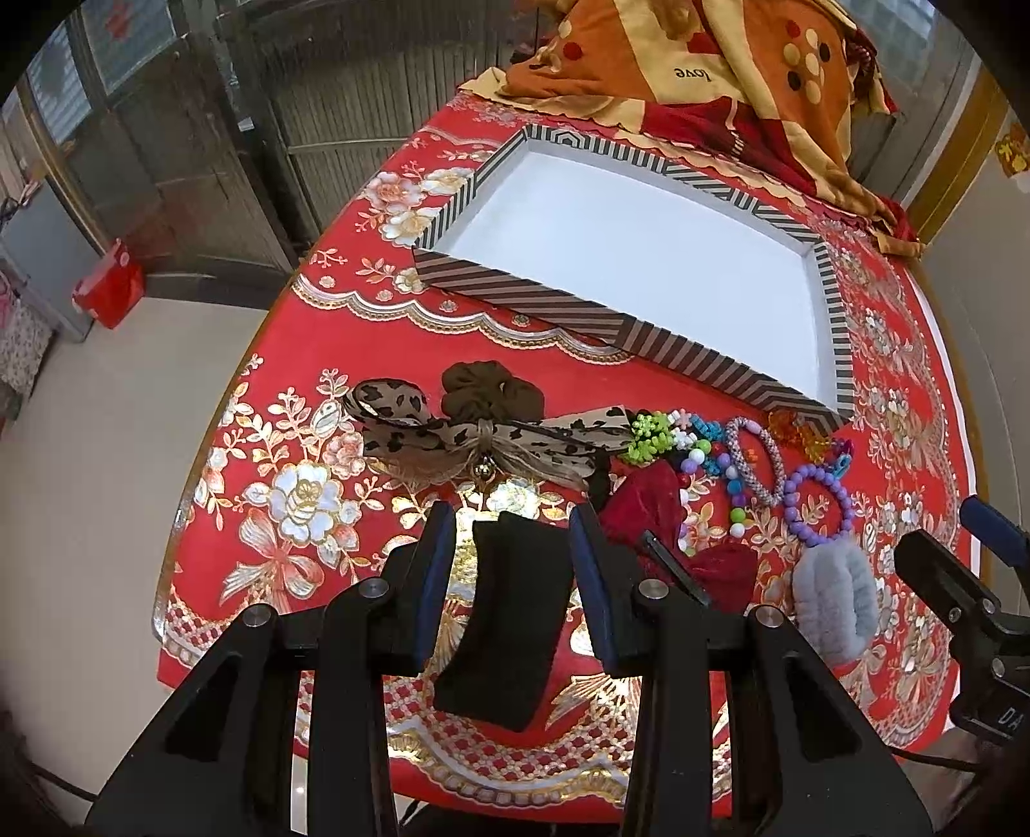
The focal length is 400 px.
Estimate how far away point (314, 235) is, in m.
1.128
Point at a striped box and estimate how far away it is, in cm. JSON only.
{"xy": [620, 329], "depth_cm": 23.3}
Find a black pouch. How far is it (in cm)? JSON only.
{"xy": [495, 678], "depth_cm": 15.1}
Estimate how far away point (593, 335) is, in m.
0.250
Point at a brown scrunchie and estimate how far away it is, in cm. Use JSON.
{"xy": [481, 391], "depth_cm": 20.0}
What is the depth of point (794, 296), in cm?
28.5
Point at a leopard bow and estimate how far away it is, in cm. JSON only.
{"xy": [416, 443], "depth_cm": 18.1}
